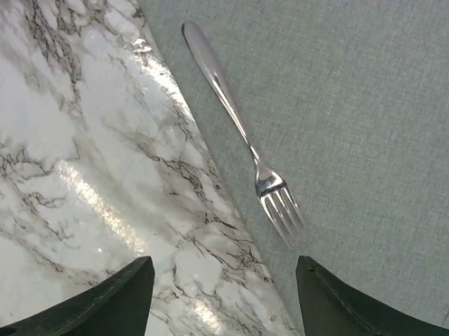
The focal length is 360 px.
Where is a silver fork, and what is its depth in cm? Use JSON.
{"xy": [244, 135], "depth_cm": 28.0}
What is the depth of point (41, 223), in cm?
29.5
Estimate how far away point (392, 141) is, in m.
0.281
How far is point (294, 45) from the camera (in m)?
0.276
